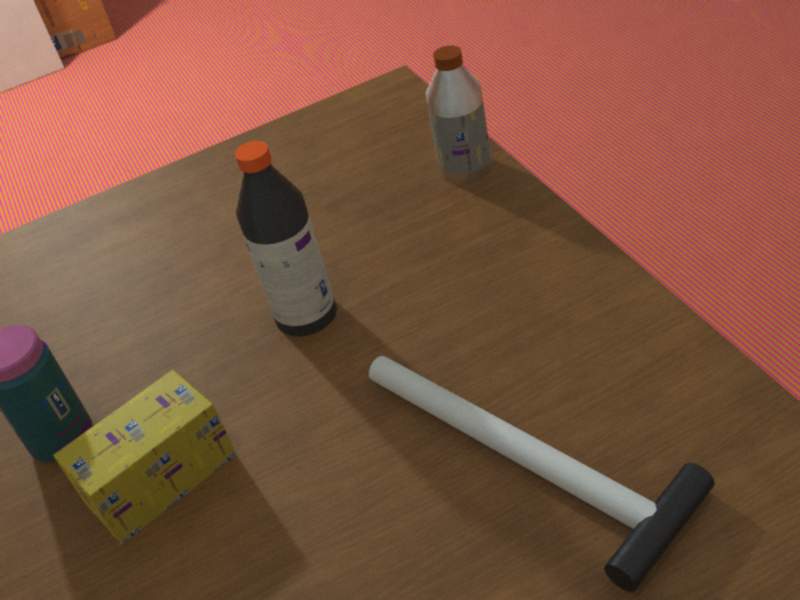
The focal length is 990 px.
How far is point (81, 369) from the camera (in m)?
1.00
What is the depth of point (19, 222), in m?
2.40
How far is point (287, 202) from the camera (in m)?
0.89
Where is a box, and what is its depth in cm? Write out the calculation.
Pixel: (146, 455)
Endpoints: (117, 410), (180, 497)
Size in pixels = sqrt((180 - 117)^2 + (497 - 410)^2) = 107 px
Physical size: about 9.3 cm
Distance = focal length * physical size / size in pixels = 990 * 9.3 / 107 = 86.0 cm
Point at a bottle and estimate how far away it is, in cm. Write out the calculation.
Pixel: (458, 119)
Endpoints: (446, 46), (468, 183)
Size in pixels = sqrt((468 - 446)^2 + (183 - 46)^2) = 139 px
Physical size: about 15.6 cm
Distance = focal length * physical size / size in pixels = 990 * 15.6 / 139 = 111.1 cm
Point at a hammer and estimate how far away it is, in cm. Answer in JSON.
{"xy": [566, 474], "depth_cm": 77.4}
